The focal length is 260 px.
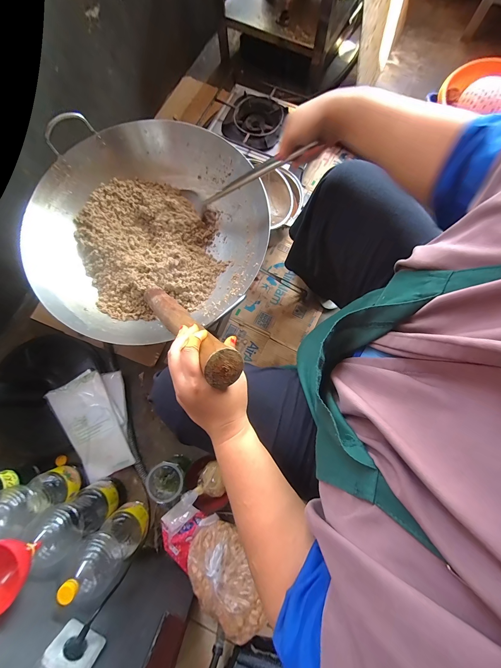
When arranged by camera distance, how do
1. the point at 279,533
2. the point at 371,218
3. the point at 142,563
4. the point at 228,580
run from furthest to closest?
the point at 142,563
the point at 228,580
the point at 371,218
the point at 279,533

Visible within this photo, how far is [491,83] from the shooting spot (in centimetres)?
80.3

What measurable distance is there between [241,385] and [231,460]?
0.287ft

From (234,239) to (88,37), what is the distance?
73.7cm

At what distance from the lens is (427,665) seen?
4.57 inches

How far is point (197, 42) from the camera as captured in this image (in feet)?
3.368

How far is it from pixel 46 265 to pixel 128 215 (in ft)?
0.827

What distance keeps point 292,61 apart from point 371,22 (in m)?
0.301

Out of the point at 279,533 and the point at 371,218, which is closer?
the point at 279,533

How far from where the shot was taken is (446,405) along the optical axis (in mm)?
180

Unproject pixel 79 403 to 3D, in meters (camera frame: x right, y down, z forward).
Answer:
(-0.509, 0.207, 0.763)

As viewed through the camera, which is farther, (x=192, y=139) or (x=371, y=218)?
(x=192, y=139)

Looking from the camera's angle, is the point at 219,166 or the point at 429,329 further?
the point at 219,166

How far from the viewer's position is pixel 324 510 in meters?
0.224

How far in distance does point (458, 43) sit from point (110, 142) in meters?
1.587

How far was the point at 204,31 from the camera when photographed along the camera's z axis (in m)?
1.003

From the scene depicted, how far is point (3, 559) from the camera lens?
46.7 cm

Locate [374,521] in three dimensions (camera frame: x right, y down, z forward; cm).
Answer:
(8.5, 12.9, 17.6)

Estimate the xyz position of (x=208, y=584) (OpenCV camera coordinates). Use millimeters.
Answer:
(-100, 596, 610)

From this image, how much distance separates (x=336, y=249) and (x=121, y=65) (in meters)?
1.014

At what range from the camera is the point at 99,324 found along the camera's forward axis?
24.27 inches

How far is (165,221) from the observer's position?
729 millimetres

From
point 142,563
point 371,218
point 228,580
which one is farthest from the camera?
point 142,563
